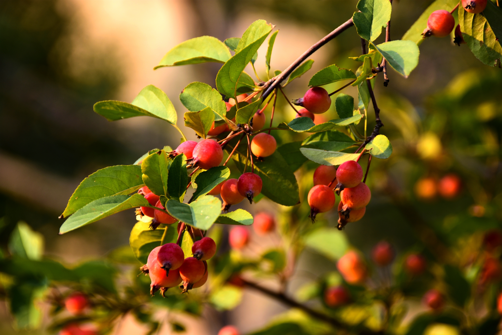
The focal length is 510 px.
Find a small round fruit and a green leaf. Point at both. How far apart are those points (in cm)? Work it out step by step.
Small round fruit: at (207, 154), depth ≈ 27.0 cm
Green leaf: at (101, 210), depth ≈ 24.0 cm
Difference in the image plane ≈ 5.4 cm
Depth difference = 27.0 - 24.0 = 3.0 cm
Distance = √(difference in the image plane² + depth difference²) = √(5.4² + 3.0²) = 6.2 cm
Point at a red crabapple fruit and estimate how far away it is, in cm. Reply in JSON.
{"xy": [439, 24], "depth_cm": 29.5}
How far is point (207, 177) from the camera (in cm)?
26.9
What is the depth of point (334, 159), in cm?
27.9
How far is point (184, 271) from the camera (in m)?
0.265
